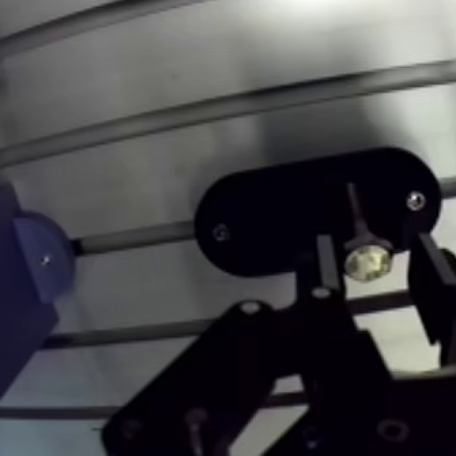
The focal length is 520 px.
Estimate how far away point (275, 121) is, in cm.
21.3
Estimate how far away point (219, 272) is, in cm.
23.5
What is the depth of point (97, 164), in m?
0.221
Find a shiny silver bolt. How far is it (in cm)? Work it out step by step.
Position in the image: (366, 264)
Edge pixels: (368, 245), (368, 281)
Apparent span = 281 − 245 = 36 px
True span ≈ 1.3 cm
Distance = focal length × true span / apparent span = 520 × 1.3 / 36 = 18.8 cm
